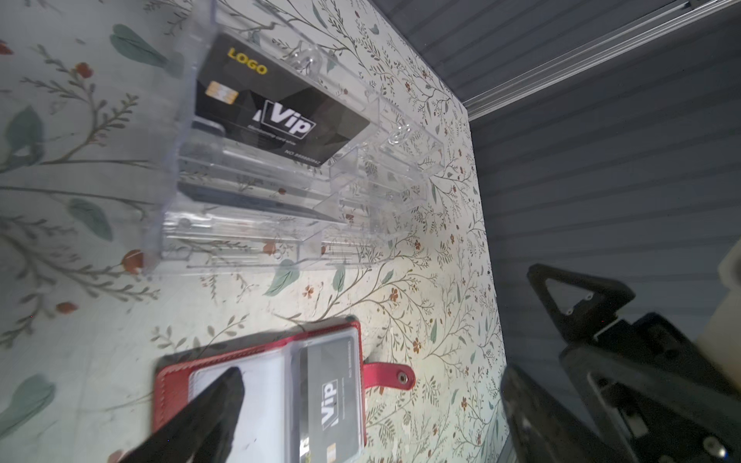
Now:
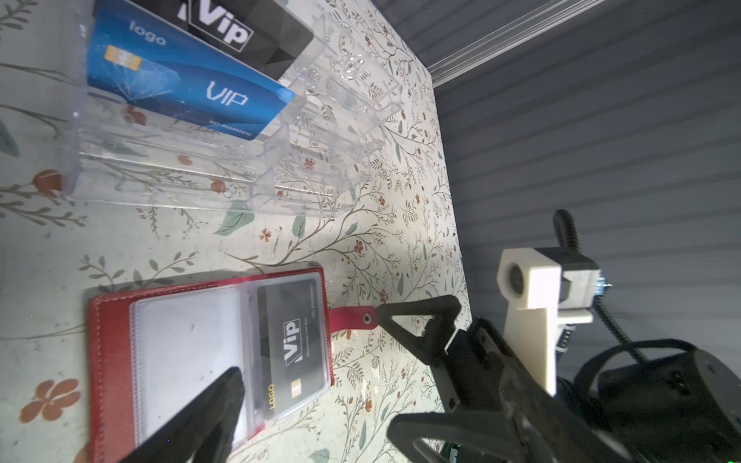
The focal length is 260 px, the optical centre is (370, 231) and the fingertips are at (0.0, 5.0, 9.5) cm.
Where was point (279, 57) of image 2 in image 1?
[336, 140]
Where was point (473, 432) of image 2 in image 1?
out of view
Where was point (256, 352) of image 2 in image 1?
[296, 416]
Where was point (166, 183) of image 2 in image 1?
[226, 250]
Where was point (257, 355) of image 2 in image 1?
[296, 419]
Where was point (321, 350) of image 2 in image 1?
[356, 411]
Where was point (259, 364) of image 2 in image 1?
[298, 428]
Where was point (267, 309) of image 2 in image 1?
[308, 371]
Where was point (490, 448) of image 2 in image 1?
out of view
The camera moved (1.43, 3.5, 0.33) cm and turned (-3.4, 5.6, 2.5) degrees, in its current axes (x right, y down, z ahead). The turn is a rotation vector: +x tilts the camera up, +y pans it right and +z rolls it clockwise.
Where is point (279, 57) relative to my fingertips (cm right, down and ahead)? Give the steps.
Match in image 1: (336, 140)
Lens distortion: small, but non-square pixels can throw off triangulation
Estimated depth ≈ 15.6 cm
Right of the camera ≈ -5.4 cm
Down from the camera ≈ -9.8 cm
From the fingertips = (right, down, depth) - fingertips = (-5.4, -9.8, 15.6) - (0.0, 5.0, 9.5) = (-5.4, -14.8, 6.1) cm
Between the fingers? no
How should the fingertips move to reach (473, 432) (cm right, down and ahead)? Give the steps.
Match in image 1: out of view, so can't triangulate
Estimated depth ≈ 12.3 cm
Right of the camera ≈ 4.9 cm
Down from the camera ≈ 8.9 cm
From the fingertips = (right, down, depth) - fingertips = (4.9, 8.9, 12.3) - (0.0, 5.0, 9.5) = (4.9, 3.9, 2.8) cm
Between the fingers? no
